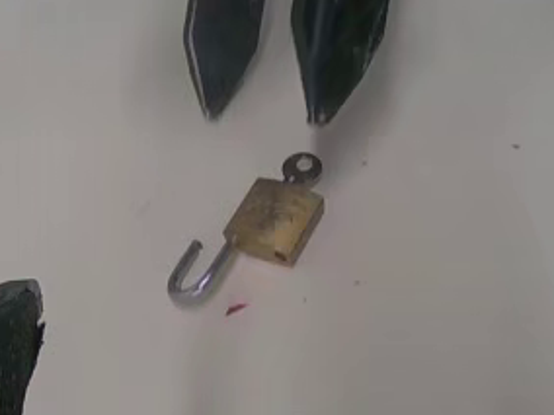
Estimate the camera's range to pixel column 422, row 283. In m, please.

0.205

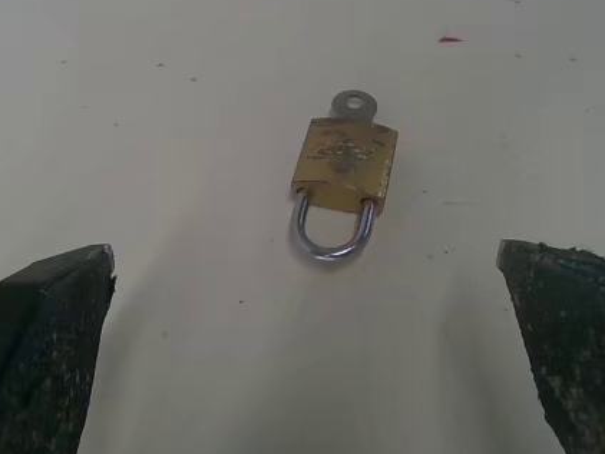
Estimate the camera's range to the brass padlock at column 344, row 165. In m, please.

0.145

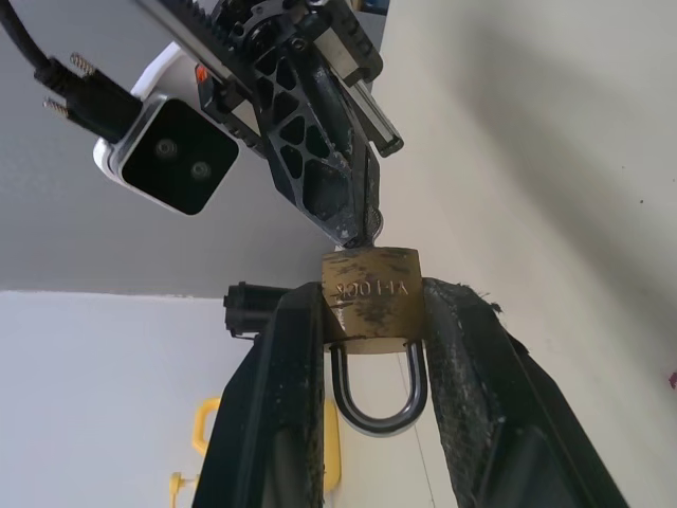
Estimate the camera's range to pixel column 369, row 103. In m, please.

0.147

